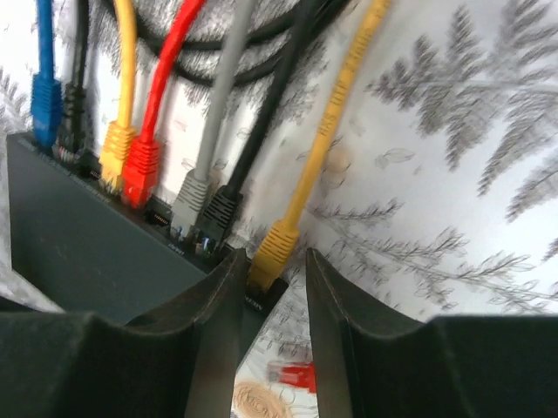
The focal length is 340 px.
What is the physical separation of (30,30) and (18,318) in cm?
19.7

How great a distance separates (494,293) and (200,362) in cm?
11.4

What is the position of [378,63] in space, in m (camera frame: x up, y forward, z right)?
(0.050, 0.113, 0.033)

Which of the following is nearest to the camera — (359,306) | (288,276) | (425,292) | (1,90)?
(359,306)

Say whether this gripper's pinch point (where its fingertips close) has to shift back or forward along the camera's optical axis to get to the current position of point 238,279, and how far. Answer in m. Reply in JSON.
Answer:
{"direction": "back", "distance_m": 0.036}

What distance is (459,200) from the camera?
119 mm

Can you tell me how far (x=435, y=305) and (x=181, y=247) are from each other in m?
0.111

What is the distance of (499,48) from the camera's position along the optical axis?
9.9cm

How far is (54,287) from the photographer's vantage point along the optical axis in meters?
0.204

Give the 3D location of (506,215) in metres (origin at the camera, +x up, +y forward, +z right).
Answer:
(-0.001, 0.114, 0.076)

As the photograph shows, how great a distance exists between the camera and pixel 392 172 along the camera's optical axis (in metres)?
0.124

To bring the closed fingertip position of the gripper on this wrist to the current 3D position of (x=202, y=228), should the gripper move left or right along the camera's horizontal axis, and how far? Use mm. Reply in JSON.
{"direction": "left", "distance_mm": 33}

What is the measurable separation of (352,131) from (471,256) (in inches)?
2.47

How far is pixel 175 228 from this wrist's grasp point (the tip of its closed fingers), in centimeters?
4.9

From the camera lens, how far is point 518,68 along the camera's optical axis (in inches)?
3.88

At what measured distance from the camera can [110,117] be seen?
6.70 inches

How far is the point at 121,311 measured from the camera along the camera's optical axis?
183mm

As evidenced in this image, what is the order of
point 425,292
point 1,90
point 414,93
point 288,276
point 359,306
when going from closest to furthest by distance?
point 359,306 < point 414,93 < point 425,292 < point 288,276 < point 1,90

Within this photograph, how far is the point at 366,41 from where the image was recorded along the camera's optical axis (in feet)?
0.358

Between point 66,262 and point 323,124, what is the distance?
0.160 meters

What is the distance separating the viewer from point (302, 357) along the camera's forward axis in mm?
178

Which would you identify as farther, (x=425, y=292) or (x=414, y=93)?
(x=425, y=292)

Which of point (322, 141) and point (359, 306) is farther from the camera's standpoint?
point (322, 141)

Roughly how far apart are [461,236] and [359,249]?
0.038 meters

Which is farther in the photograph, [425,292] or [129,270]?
[129,270]

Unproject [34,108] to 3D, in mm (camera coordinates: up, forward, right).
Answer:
(51, 166, -120)

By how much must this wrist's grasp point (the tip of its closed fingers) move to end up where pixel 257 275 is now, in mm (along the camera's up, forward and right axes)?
(-8, 0, -8)
